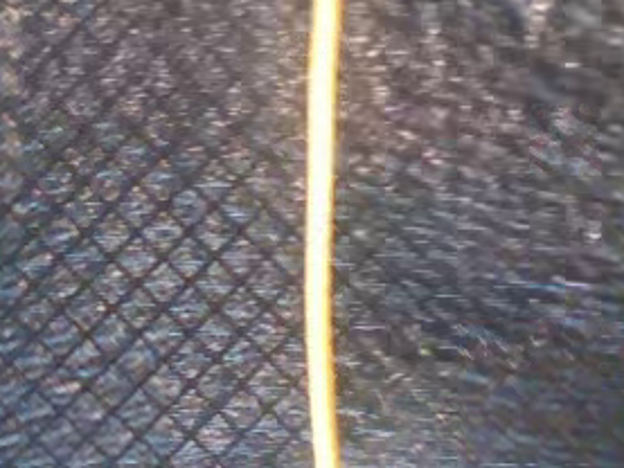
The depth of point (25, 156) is 13.0 in.
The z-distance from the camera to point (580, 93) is 13.5 in.
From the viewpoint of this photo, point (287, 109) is 13.2 in away.
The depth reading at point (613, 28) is 13.5 in.
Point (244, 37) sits 13.1 in from the camera.
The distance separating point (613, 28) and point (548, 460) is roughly 4.2 in.
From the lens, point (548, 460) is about 13.5 in away.
